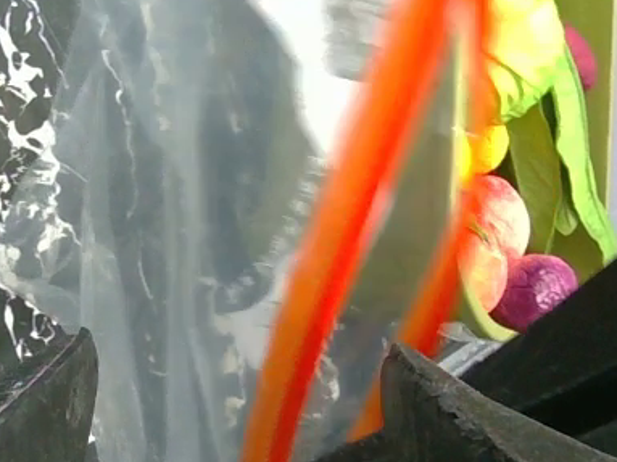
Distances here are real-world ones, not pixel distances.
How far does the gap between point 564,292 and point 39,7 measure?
38.4cm

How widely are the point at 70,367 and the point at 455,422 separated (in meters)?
0.071

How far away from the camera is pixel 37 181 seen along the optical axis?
35.8cm

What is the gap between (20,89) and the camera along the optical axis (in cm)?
35.1

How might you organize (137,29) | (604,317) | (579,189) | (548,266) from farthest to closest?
(579,189), (548,266), (137,29), (604,317)

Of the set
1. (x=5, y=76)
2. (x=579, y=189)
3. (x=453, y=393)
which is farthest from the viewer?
(x=579, y=189)

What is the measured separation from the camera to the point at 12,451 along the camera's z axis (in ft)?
0.313

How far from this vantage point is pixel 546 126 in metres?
0.525

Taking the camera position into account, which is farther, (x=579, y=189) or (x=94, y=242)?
(x=579, y=189)

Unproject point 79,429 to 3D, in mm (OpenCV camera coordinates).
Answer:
(-46, 39, 133)

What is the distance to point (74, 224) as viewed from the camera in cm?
37.4

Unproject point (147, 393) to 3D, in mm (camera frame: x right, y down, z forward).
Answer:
(-97, 98, 408)

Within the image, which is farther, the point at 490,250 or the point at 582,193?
the point at 582,193

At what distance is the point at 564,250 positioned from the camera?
1.835 feet

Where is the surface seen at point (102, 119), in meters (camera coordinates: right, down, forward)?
(-0.118, -0.064, 0.392)

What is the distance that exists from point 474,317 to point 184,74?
0.226 meters

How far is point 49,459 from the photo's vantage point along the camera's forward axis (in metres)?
0.113

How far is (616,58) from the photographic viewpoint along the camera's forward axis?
0.687 meters

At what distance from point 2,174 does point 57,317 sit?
0.081 metres

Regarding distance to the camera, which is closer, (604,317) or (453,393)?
(453,393)

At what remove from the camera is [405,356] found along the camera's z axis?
0.132 metres

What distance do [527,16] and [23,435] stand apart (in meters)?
0.426

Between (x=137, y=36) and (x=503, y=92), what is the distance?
23.1 cm
